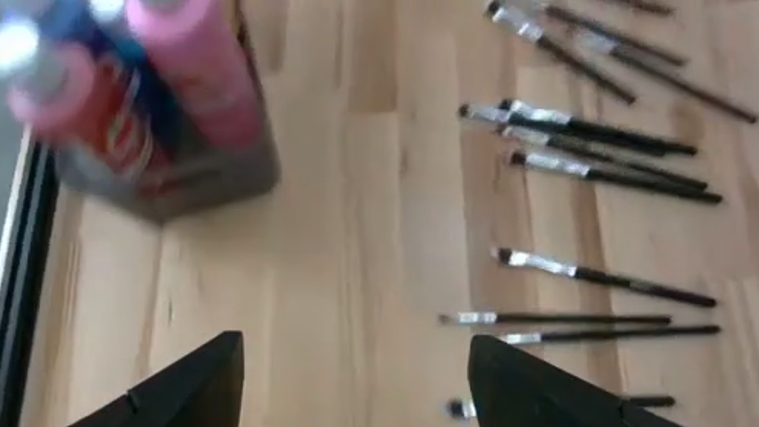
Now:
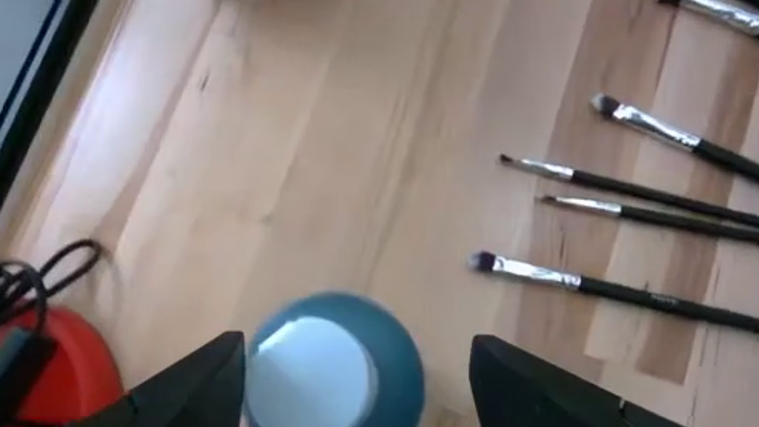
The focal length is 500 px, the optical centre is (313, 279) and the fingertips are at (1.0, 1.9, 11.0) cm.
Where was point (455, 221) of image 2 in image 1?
[422, 379]
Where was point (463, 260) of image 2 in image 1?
[439, 410]
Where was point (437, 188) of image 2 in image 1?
[397, 353]
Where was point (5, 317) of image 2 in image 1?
out of view
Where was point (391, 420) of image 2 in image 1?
out of view
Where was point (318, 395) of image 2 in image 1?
out of view
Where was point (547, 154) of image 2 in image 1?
[471, 304]
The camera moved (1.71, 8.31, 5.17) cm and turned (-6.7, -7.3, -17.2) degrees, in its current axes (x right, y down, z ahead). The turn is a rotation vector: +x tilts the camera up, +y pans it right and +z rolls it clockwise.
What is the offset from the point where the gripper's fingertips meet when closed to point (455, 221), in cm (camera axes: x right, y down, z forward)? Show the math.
In image 1: (422, 379)
Lens distortion: small
Without the rotation = (422, 379) rotated by (6.7, 7.3, 17.2) degrees = (460, 360)
Parallax in y = 360 - 221 = 139 px
Pixels from centre = 360 - 279 = 81 px
Depth = (focal length * move down - pixels from centre * move ahead) / parallax = (500 * 8.31 - 81 * 5.17) / 139 = (4155 - 418.77) / 139 = 3736.23 / 139 = 26.9 cm
Right of the camera = (x - centre x) * depth / focal length = (455 - 313) * 26.9 / 500 = 7.6 cm
Down from the camera = (y - centre y) * depth / focal length = (221 - 279) * 26.9 / 500 = -3.1 cm
Offset = (right, down, depth) - fingertips = (7.6, -3.1, 26.9) - (1.0, 1.9, 11.0) = (6.6, -5.0, 15.9) cm
Would the fingertips close on that exact spot? no
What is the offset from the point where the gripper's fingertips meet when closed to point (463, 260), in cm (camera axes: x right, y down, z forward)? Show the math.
In image 1: (439, 410)
Lens distortion: small
Without the rotation = (439, 410) rotated by (6.7, 7.3, 17.2) degrees = (467, 394)
Parallax in y = 394 - 260 = 134 px
Pixels from centre = 394 - 279 = 115 px
Depth = (focal length * move down - pixels from centre * move ahead) / parallax = (500 * 8.31 - 115 * 5.17) / 134 = (4155 - 594.55) / 134 = 3560.45 / 134 = 26.6 cm
Right of the camera = (x - centre x) * depth / focal length = (463 - 313) * 26.6 / 500 = 8.0 cm
Down from the camera = (y - centre y) * depth / focal length = (260 - 279) * 26.6 / 500 = -1.0 cm
Offset = (right, down, depth) - fingertips = (8.0, -1.0, 26.6) - (1.0, 1.9, 11.0) = (7.0, -2.9, 15.6) cm
Would the fingertips close on that exact spot? no
